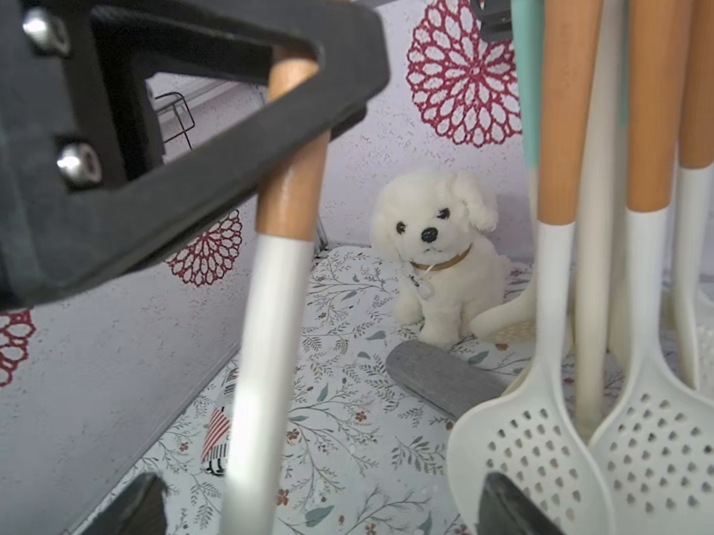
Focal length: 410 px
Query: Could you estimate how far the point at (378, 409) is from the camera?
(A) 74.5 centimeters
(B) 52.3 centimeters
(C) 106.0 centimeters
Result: B
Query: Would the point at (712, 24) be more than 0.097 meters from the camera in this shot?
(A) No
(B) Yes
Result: B
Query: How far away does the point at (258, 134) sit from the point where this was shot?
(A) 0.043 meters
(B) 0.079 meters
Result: B
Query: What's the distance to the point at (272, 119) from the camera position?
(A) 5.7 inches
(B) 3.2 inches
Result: B
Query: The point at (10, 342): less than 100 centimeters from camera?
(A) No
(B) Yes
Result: B
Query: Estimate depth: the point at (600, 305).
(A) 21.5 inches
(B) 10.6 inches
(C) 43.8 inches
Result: B
